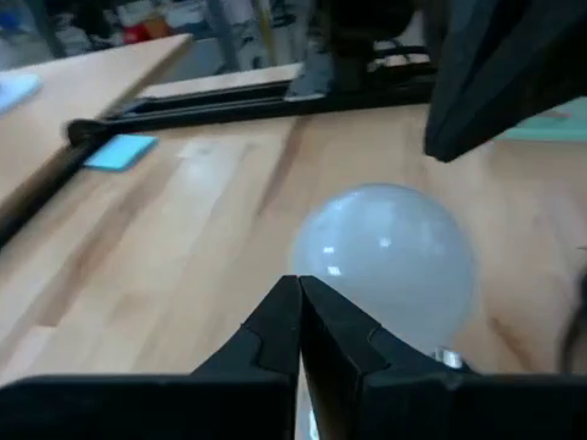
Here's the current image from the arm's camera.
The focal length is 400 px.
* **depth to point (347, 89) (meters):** 0.484
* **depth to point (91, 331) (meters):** 0.300
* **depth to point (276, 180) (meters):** 0.410
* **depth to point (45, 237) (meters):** 0.412
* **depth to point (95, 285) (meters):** 0.340
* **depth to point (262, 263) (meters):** 0.324
